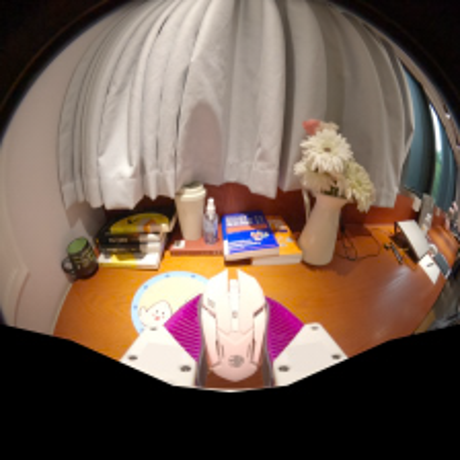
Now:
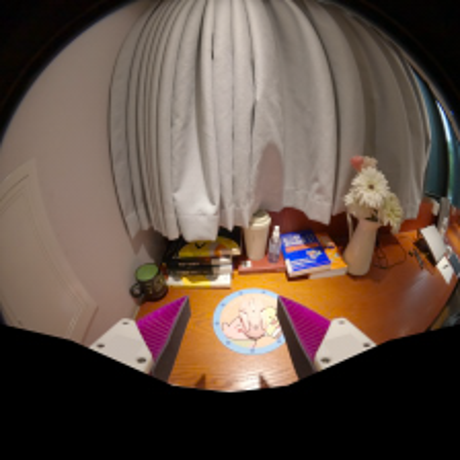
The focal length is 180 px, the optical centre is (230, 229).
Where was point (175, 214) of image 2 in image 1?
[98, 179]
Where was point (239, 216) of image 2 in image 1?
[163, 183]
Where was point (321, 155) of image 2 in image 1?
[264, 115]
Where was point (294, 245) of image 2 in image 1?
[238, 225]
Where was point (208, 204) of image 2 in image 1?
[126, 166]
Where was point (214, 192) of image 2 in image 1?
[132, 152]
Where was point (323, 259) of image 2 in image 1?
[269, 242]
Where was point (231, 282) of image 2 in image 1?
[158, 263]
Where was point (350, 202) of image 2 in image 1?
[301, 170]
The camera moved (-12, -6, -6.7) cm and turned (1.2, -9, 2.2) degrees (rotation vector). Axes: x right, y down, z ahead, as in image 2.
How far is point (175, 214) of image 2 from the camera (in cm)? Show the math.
Match in image 1: (98, 179)
Lens distortion: too large to triangulate
Depth by eye ~ 43.0 cm
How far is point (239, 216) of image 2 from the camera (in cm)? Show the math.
Match in image 1: (163, 183)
Lens distortion: too large to triangulate
Depth by eye ~ 47.9 cm
